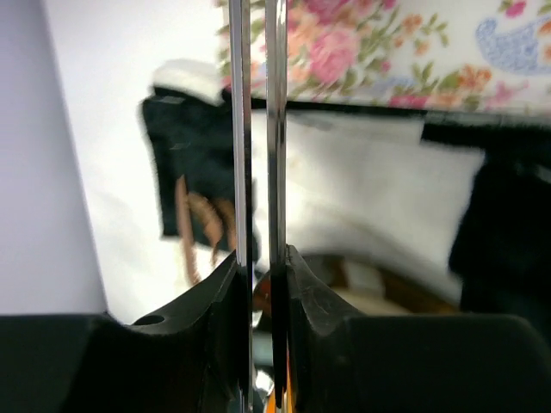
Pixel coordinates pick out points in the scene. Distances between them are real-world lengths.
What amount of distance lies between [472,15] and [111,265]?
59.9 cm

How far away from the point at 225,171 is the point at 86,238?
1.712 ft

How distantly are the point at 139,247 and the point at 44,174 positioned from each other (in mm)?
266

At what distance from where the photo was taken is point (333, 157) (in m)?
0.192

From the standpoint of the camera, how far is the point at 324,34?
0.199m

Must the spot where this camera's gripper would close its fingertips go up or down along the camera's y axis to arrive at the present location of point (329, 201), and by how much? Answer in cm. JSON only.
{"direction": "up", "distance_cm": 2.4}

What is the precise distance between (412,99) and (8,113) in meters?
0.617

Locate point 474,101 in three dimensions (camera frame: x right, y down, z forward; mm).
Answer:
(90, -49, 153)

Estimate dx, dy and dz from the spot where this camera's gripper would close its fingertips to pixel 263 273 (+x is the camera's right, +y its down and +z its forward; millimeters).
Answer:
(-6, 34, 135)

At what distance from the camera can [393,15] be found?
6.70 inches

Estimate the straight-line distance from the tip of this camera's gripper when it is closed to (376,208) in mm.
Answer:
68

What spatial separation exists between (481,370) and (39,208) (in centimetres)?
71.3

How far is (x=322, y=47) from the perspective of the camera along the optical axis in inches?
7.95

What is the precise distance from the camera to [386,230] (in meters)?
0.181

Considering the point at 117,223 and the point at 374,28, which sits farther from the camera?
the point at 117,223

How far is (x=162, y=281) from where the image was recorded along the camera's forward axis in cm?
45.5

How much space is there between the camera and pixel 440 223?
15.8cm

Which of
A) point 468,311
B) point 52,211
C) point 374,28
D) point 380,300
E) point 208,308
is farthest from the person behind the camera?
point 52,211

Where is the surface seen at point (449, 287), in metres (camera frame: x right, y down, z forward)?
(0.083, 0.038, 0.162)

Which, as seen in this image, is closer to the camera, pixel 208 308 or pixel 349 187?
pixel 208 308

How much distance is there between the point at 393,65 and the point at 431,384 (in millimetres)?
179

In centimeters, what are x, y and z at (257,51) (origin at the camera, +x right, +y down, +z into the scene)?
(-1.4, -11.0, 23.6)

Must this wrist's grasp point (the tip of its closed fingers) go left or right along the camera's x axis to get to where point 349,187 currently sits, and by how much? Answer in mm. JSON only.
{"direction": "right", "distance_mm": 45}

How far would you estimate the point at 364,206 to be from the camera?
0.185 meters

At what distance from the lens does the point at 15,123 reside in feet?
1.770

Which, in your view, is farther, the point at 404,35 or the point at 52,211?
the point at 52,211

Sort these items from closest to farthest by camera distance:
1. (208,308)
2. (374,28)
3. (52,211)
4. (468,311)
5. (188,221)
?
(208,308) → (468,311) → (374,28) → (188,221) → (52,211)
